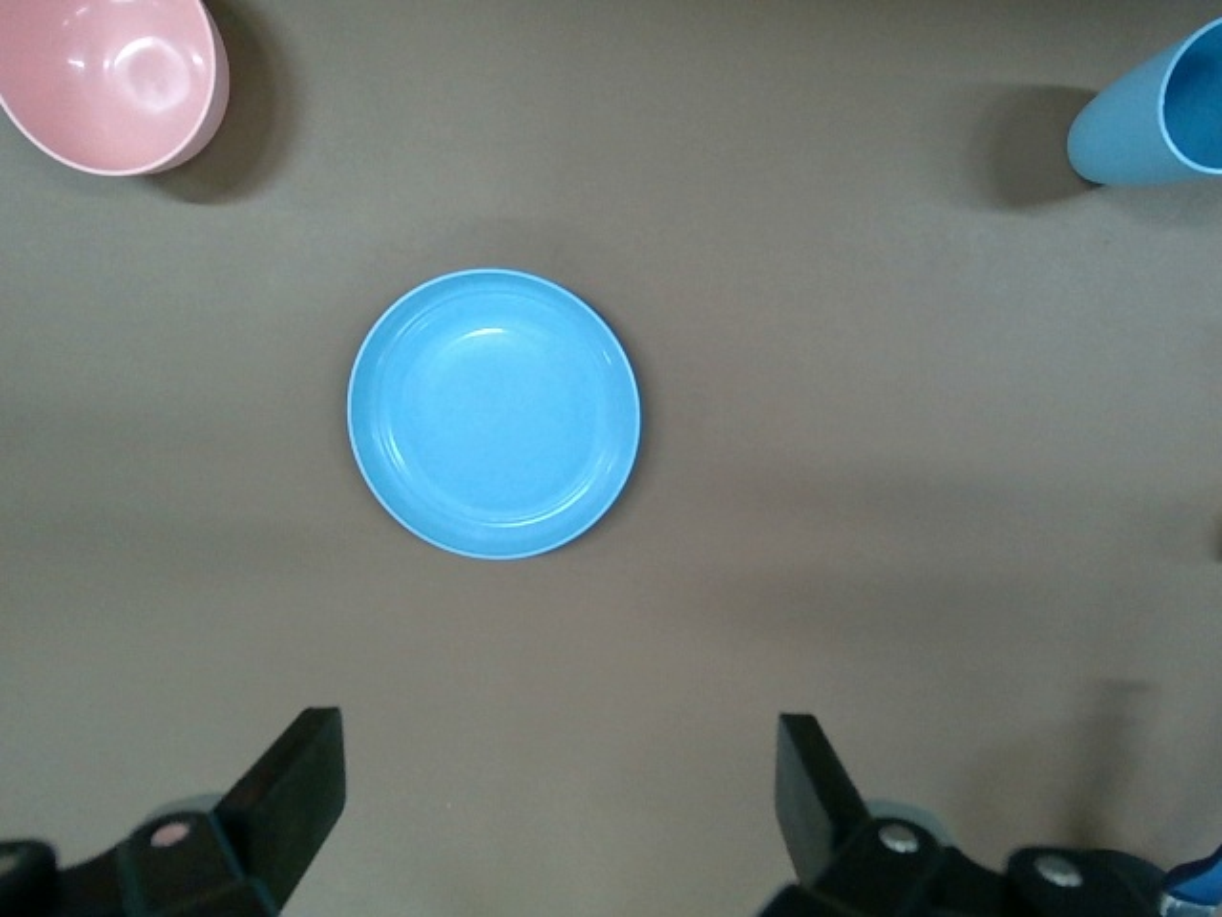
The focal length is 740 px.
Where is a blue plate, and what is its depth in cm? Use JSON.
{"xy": [493, 402], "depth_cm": 51.6}
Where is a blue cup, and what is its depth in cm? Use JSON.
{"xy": [1152, 128], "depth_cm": 40.0}
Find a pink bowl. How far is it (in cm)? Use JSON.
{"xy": [117, 85], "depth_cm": 47.2}
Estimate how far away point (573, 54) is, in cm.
47.6
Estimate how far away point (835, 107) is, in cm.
48.0
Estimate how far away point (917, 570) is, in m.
0.540
